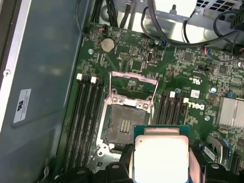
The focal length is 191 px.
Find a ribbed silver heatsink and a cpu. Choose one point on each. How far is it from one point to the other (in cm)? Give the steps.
Ribbed silver heatsink: at (233, 111), depth ≈ 28.4 cm
Cpu: at (160, 158), depth ≈ 15.0 cm
Difference in the image plane ≈ 11.7 cm
Depth difference = 28.4 - 15.0 = 13.4 cm
Distance = √(difference in the image plane² + depth difference²) = √(11.7² + 13.4²) = 17.8 cm
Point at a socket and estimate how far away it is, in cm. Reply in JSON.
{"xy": [126, 121], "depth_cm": 28.5}
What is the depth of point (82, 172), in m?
0.101
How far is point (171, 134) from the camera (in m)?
0.153
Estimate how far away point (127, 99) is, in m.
0.280
